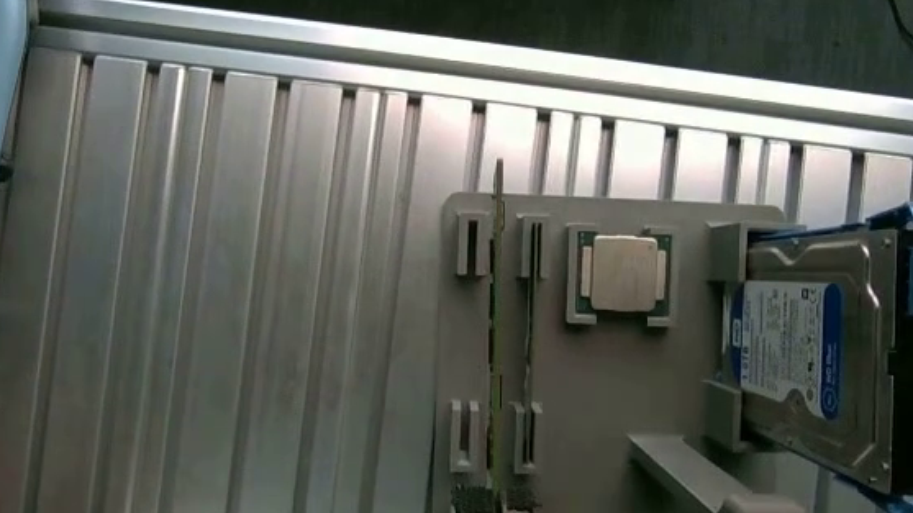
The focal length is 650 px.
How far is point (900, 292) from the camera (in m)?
0.24
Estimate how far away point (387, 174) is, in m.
0.39
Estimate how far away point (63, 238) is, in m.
0.38
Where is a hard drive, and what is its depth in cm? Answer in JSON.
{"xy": [836, 335], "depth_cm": 27.2}
